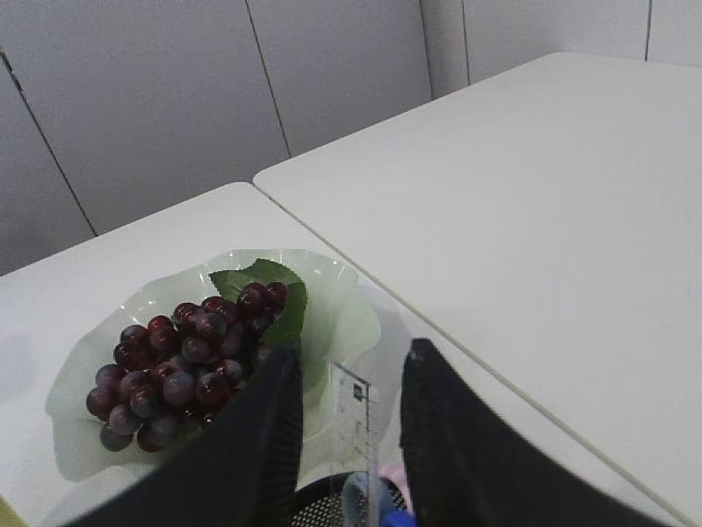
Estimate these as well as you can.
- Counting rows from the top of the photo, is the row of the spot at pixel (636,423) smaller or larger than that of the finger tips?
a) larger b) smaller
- a
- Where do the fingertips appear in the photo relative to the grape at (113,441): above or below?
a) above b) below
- a
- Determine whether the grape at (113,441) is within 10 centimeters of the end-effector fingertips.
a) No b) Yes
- a
